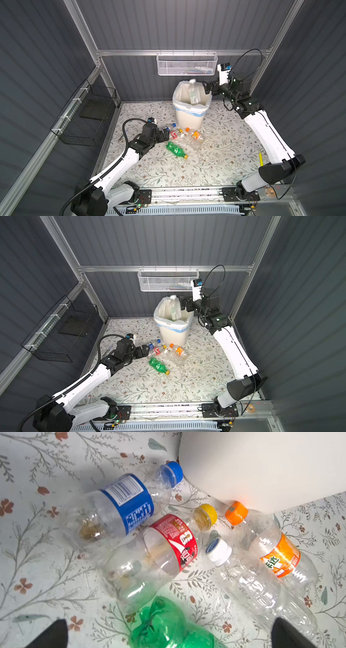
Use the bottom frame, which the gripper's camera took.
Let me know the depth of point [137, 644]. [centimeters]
Estimated at 21.0 centimeters.
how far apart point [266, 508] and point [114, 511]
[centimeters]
roughly 23.0 centimeters
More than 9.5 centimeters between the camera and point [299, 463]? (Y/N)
Y.
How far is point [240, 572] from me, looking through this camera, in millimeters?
Depth: 265 millimeters.
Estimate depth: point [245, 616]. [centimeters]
Depth: 32.1 centimeters.
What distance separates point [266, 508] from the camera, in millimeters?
It's roughly 316 millimeters from the lens.
